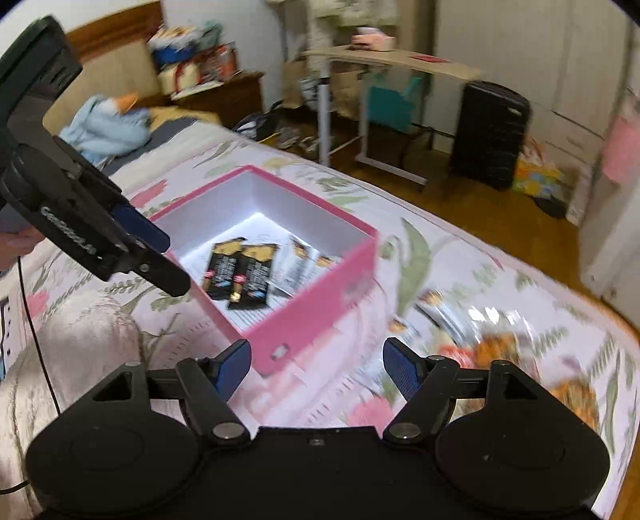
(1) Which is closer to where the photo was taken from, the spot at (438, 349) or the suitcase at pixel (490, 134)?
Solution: The spot at (438, 349), it seems.
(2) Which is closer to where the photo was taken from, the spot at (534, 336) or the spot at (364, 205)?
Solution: The spot at (534, 336), it seems.
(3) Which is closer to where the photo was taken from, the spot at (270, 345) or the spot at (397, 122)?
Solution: The spot at (270, 345), it seems.
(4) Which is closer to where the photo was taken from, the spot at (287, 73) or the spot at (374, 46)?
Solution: The spot at (374, 46), it seems.
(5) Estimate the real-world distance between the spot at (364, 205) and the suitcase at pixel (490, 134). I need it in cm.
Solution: I get 110.6 centimeters.
